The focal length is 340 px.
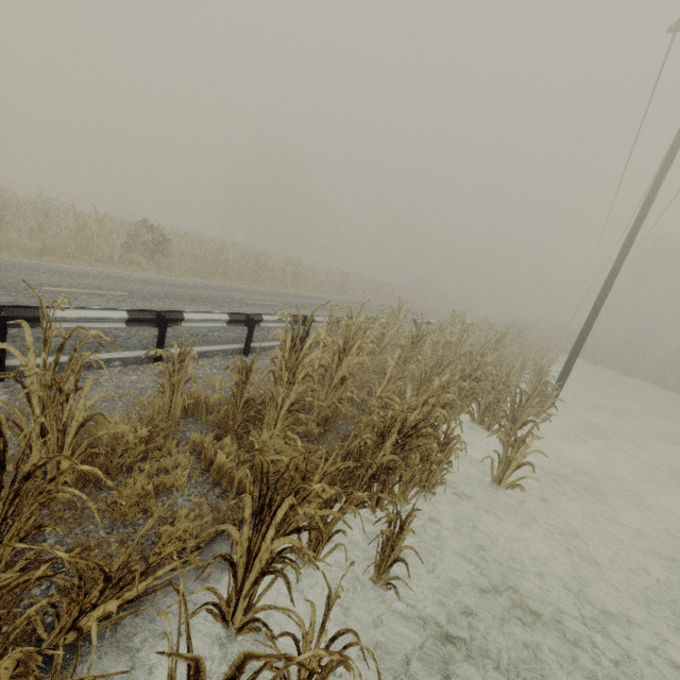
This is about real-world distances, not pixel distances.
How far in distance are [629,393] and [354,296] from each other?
21.4 m

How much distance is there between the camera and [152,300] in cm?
906

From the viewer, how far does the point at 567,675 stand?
3.34 meters

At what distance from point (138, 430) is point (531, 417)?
10.5 m

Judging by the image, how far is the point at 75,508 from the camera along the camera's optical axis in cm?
297

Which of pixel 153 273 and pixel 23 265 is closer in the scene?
pixel 23 265

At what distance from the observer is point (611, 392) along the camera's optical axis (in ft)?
74.5

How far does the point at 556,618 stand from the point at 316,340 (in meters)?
4.36

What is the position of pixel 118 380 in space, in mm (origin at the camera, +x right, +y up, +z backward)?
(-3377, -624, -5184)

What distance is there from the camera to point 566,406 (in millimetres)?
15117

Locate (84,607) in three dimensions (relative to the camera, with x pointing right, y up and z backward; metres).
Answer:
(-1.57, -1.64, -2.09)

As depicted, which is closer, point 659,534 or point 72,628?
point 72,628

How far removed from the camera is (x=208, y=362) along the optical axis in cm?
672

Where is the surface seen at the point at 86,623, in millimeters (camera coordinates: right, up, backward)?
(-1365, -1526, -1832)

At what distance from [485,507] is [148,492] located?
5047mm

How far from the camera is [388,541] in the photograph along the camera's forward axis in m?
3.40

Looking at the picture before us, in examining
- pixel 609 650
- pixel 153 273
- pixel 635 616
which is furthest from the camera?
pixel 153 273

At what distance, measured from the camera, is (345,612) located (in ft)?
10.7

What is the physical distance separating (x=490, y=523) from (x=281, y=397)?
383 cm

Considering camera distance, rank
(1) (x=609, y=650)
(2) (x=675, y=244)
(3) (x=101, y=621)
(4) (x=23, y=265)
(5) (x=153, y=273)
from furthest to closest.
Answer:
1. (2) (x=675, y=244)
2. (5) (x=153, y=273)
3. (4) (x=23, y=265)
4. (1) (x=609, y=650)
5. (3) (x=101, y=621)

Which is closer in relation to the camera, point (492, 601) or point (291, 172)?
point (492, 601)
